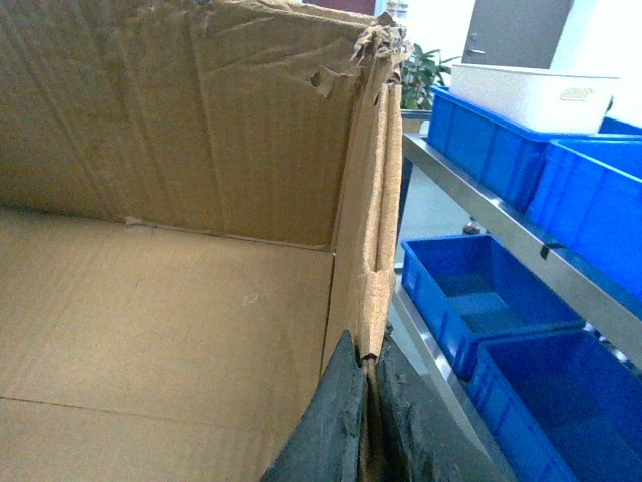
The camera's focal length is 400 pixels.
Range to the steel shelf at [482, 200]?
Answer:
Maybe 0.890 meters.
Quick one: how much further out is the white tub at [533, 96] than the box at [151, 302]?
Answer:
About 0.633 meters.
In this picture, how far from the camera is the spot at pixel [257, 371]?
Answer:
Roughly 0.270 meters.
How far do you reckon the white tub at [533, 96] is from the spot at pixel [91, 439]?
Answer:
approx 1.041 meters
The spot at pixel [224, 280] — depth?
Answer:
Somewhere near 0.314 meters.
For this image, determine the depth of the spot at pixel [259, 457].
Answer:
The spot at pixel [259, 457] sits about 0.234 meters away.
For this image, determine the depth of the spot at pixel [500, 395].
Answer:
It's roughly 0.968 meters from the lens.
What's farther from the viewpoint: the spot at pixel [91, 439] or the spot at pixel [322, 439]?
Answer:
The spot at pixel [91, 439] is the farther one.
